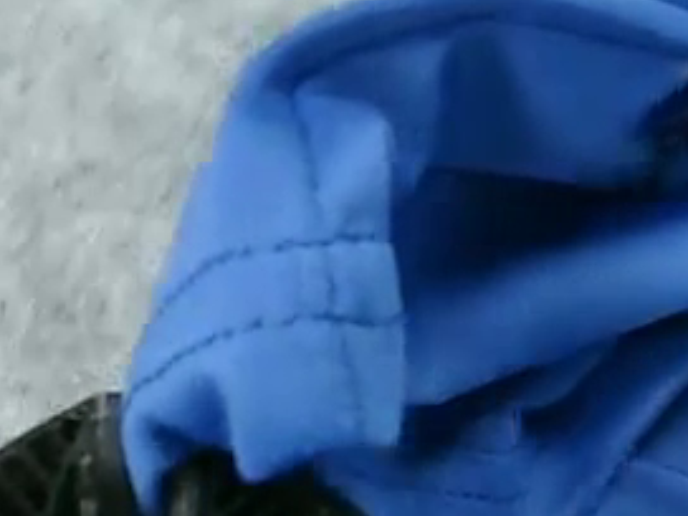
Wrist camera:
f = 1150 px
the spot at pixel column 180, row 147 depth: 20 cm
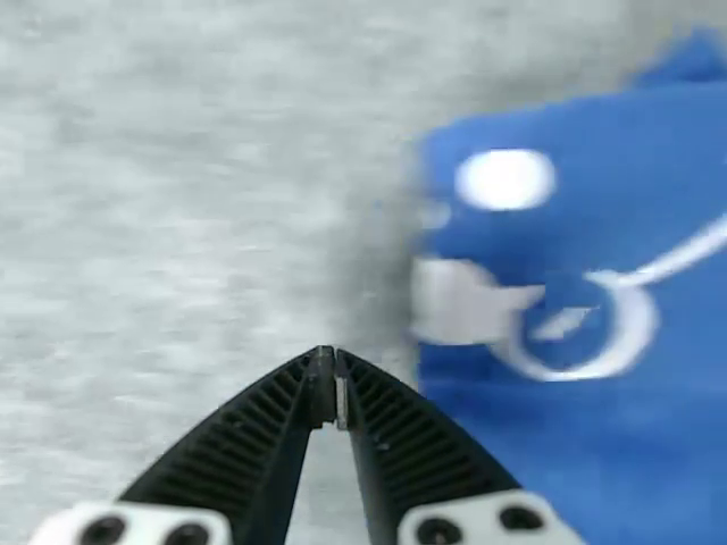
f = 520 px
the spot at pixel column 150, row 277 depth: 12 cm
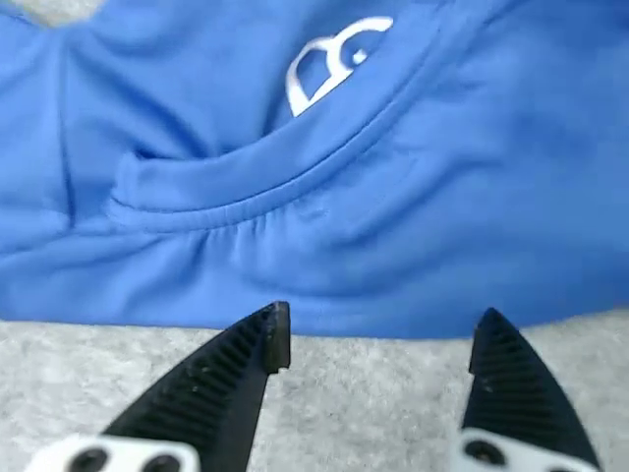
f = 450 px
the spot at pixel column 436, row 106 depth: 14 cm
